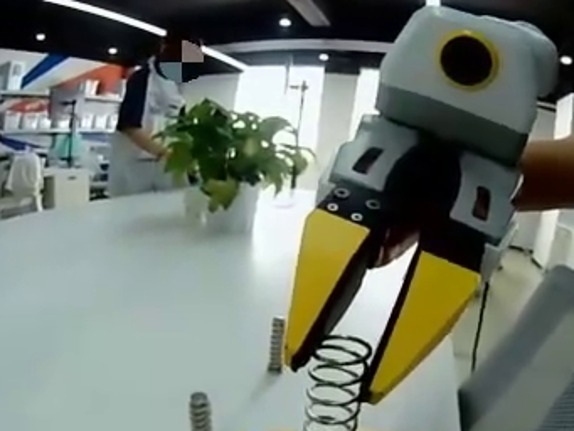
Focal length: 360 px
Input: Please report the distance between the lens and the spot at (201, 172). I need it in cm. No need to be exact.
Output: Approximately 83cm.
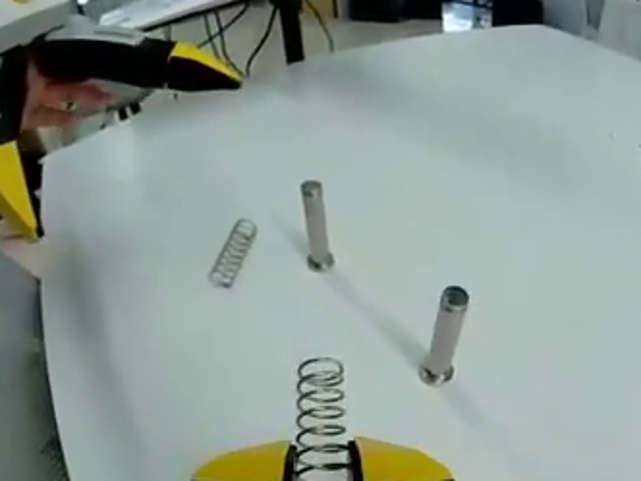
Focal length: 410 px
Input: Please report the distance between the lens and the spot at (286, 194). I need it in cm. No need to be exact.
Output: Approximately 33cm.
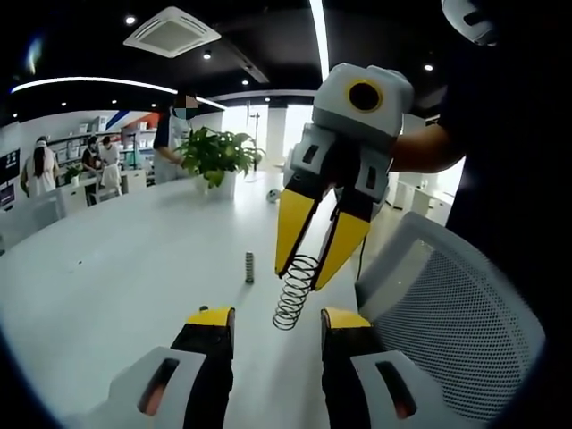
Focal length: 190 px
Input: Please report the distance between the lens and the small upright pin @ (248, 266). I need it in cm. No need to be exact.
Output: Approximately 30cm.
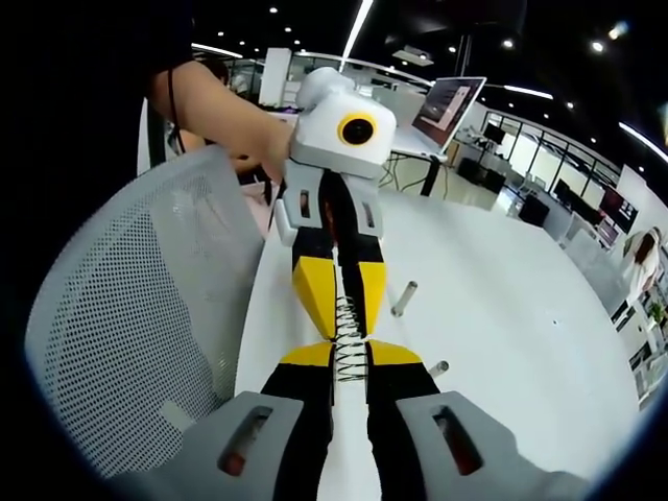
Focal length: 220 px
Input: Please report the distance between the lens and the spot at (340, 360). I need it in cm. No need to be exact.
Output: Approximately 11cm.
